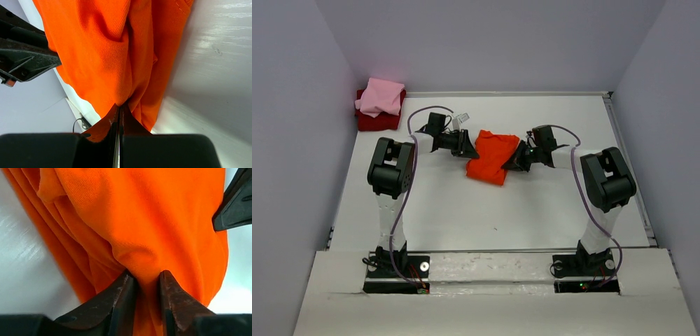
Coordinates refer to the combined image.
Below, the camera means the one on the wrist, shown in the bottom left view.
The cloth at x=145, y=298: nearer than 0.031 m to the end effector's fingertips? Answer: Yes.
